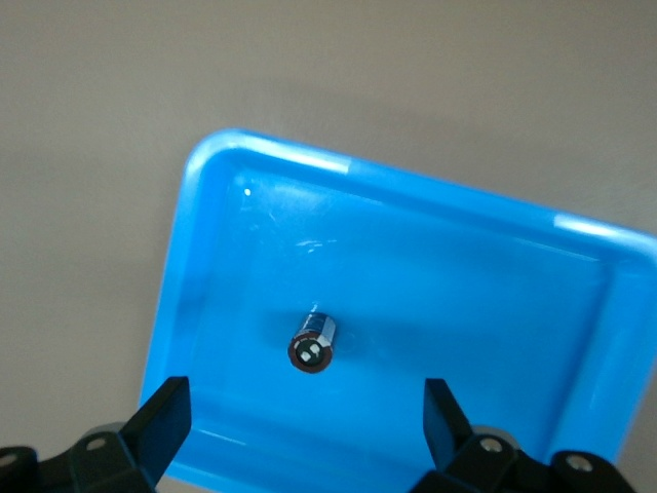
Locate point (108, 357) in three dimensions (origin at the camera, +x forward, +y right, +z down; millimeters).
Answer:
(325, -184, 88)

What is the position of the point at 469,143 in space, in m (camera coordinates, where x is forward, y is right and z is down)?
(0.279, 0.097, -0.076)

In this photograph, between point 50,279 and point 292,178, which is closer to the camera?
point 292,178

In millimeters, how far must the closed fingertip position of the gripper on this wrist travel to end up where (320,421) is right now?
169

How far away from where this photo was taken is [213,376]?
1.044 feet

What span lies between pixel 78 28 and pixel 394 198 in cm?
26.4

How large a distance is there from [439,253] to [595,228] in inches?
3.89

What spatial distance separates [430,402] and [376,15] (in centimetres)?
25.4

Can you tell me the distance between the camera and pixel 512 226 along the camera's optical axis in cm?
26.6

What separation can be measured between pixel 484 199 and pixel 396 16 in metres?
0.14

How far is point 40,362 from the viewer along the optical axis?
33.1 centimetres

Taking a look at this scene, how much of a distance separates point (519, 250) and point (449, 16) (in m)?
0.17

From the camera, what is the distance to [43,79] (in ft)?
0.98

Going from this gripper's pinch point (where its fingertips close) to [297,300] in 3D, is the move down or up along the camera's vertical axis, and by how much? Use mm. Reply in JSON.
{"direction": "up", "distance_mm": 24}

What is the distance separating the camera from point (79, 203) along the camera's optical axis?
31.0 centimetres

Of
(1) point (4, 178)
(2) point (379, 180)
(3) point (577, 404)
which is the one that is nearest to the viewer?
(2) point (379, 180)

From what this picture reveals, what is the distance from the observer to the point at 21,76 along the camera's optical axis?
0.30 meters

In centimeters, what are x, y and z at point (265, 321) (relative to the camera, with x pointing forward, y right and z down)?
(30.9, -5.2, 5.5)

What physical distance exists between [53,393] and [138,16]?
0.31 m

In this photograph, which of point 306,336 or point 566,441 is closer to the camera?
point 306,336

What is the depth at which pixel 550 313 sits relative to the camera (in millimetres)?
289

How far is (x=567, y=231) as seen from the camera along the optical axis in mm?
253

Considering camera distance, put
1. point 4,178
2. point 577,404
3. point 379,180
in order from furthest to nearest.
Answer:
1. point 4,178
2. point 577,404
3. point 379,180

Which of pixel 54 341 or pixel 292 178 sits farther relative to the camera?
pixel 54 341

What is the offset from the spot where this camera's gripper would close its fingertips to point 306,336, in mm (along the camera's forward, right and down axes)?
(101, -7, -5)

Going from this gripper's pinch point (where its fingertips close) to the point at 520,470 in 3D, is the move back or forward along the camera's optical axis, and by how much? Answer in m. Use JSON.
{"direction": "back", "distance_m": 0.065}

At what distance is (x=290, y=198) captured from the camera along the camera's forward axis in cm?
29.4
